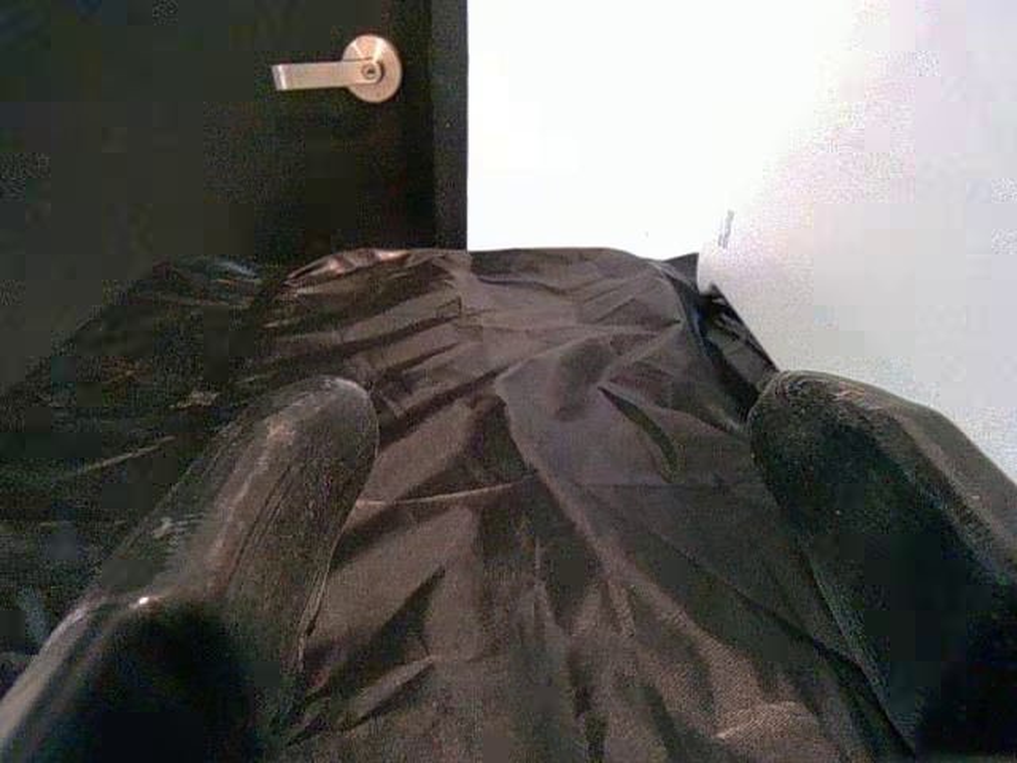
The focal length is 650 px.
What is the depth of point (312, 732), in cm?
16.9
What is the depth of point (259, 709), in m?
0.067
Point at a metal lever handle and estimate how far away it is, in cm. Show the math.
Pixel: (337, 70)
Endpoints: (270, 69), (401, 69)
Size in the image = 401 − 270 = 131 px
Physical size ≈ 13.3 cm
Depth = focal length × physical size / size in the image = 650 × 13.3 / 131 = 66.0 cm
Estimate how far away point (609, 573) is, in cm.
22.8
